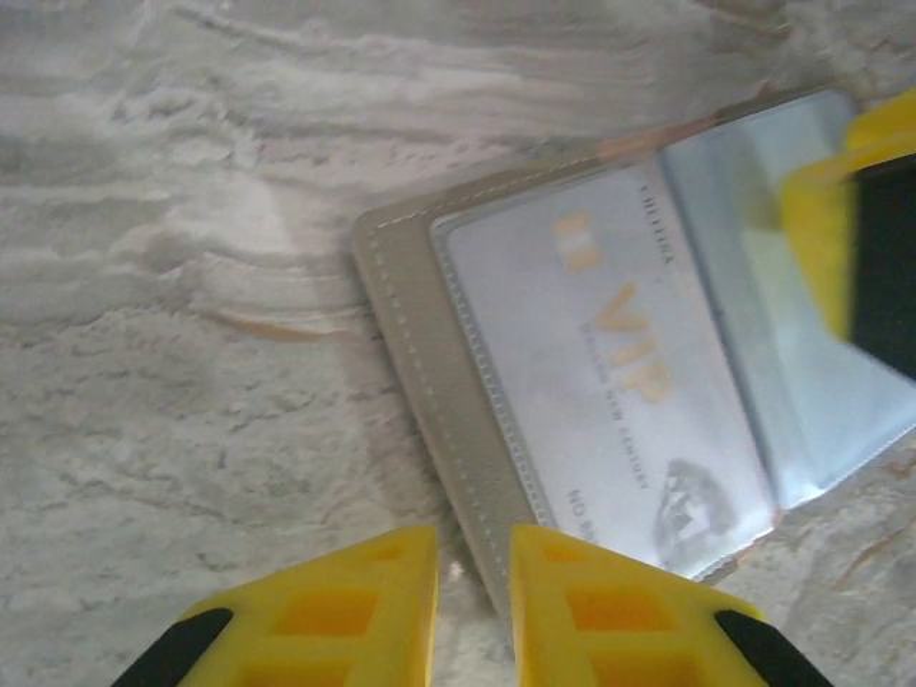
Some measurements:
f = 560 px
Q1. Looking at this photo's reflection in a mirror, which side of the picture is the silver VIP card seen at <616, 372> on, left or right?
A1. left

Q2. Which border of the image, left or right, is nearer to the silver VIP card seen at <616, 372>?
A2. right

